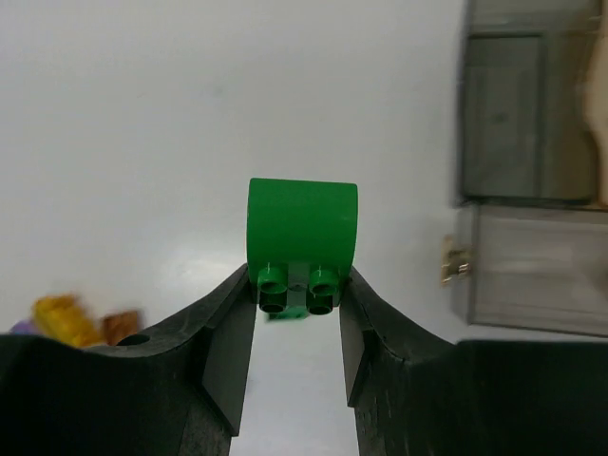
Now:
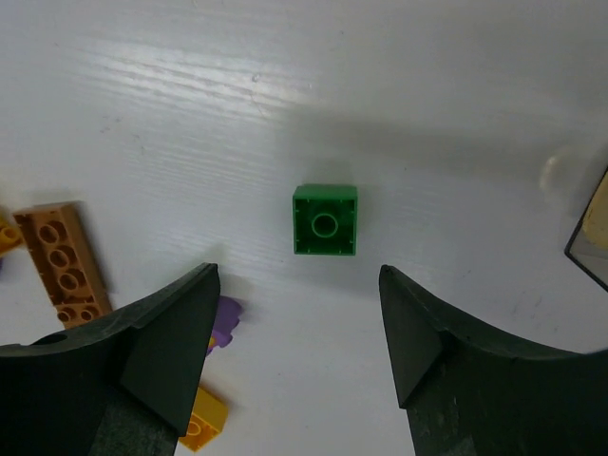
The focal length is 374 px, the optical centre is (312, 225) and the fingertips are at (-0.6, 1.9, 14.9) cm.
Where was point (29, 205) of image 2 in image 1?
[109, 312]
